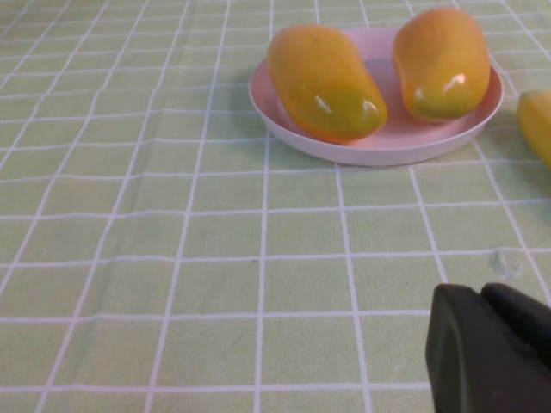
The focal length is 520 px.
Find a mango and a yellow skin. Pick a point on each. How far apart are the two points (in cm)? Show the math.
Mango: pixel (330, 95), depth: about 33.5 cm
Yellow skin: pixel (535, 103), depth: about 34.6 cm
Offset across the image: about 13.6 cm
Depth offset = 34.6 - 33.5 = 1.1 cm
Total distance = sqrt(offset across the image^2 + depth offset^2) = sqrt(13.6^2 + 1.1^2) = 13.6 cm
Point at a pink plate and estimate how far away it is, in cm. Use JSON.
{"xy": [406, 141], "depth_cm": 36.8}
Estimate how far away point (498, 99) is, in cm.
36.8
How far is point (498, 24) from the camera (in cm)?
50.4
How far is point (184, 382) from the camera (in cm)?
24.0
